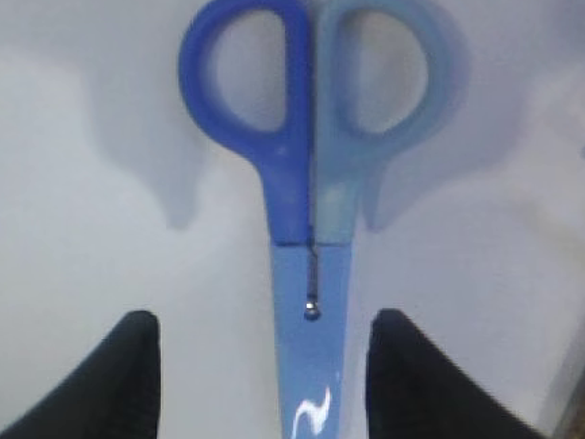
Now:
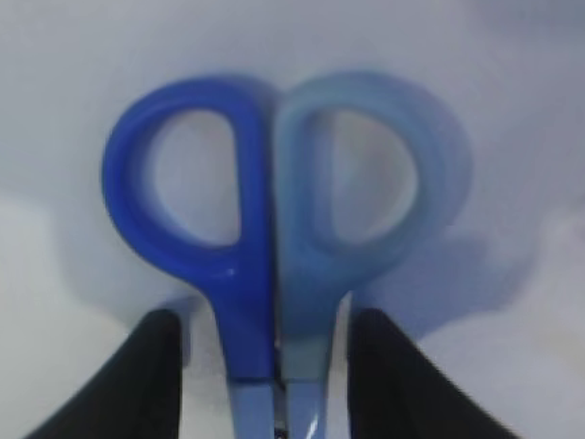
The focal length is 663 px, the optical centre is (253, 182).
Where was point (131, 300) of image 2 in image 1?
[191, 180]
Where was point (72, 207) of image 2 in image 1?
[148, 97]
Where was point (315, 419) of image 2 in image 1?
[341, 277]
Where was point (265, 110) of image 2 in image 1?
[310, 11]
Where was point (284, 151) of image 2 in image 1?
[325, 45]
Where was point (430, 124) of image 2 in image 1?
[440, 27]
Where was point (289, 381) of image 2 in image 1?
[321, 246]
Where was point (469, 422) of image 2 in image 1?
on the gripper
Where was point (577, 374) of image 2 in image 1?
[555, 250]
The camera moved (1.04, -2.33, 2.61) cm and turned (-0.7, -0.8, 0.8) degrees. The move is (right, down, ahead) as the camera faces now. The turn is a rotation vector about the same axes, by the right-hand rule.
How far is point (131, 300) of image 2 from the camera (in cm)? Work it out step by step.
Match in image 1: (191, 180)
Lens distortion: small
Corrected for the turn = (191, 180) rotated by (0.7, 0.8, -0.8) degrees = (200, 173)
Disparity in y = 173 - 300 = -127 px
Pixels from centre = 173 - 182 = -9 px
Depth = (focal length * move down - pixels from centre * move ahead) / disparity = (663 * (-2.33) - (-9) * 2.61) / (-127) = (-1544.79 - (-23.49)) / (-127) = -1521.3 / (-127) = 12.0 cm
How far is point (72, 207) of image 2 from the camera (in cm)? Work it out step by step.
Match in image 1: (148, 97)
Lens distortion: small
Corrected for the turn = (148, 97) rotated by (0.7, 0.8, -0.8) degrees = (156, 90)
Disparity in y = 90 - 207 = -117 px
Pixels from centre = 90 - 182 = -92 px
Depth = (focal length * move down - pixels from centre * move ahead) / disparity = (663 * (-2.33) - (-92) * 2.61) / (-117) = (-1544.79 - (-240.12)) / (-117) = -1304.67 / (-117) = 11.2 cm
